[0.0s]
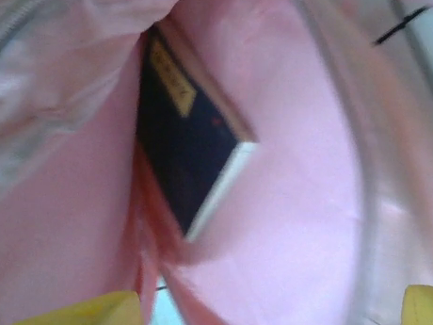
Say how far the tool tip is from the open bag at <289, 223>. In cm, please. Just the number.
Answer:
17.3
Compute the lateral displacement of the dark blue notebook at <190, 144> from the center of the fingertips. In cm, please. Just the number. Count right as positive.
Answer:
-6.1
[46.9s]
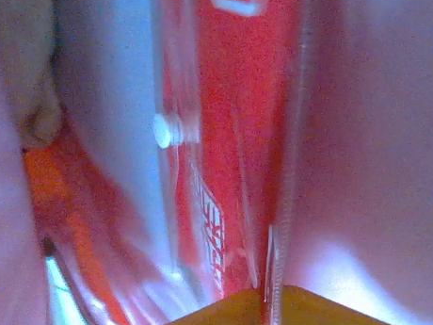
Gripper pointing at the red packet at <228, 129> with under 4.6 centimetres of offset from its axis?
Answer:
Yes
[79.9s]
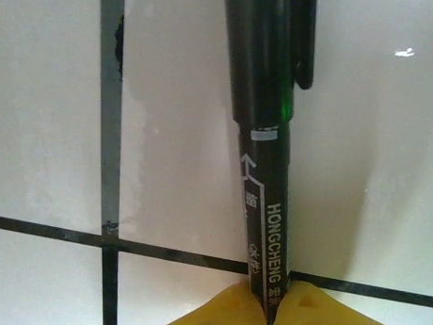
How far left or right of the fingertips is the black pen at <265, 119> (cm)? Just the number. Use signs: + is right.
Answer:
-0.1
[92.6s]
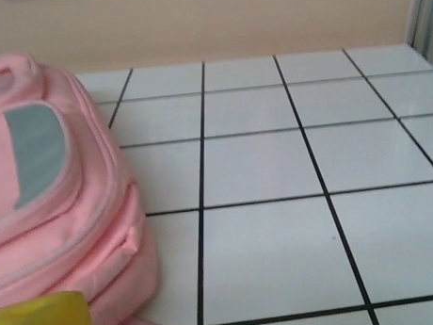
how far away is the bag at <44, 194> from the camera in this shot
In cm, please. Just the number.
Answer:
19.3
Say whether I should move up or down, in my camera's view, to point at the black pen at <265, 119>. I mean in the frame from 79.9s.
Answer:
up
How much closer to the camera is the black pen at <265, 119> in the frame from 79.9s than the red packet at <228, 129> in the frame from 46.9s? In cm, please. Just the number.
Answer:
6.8
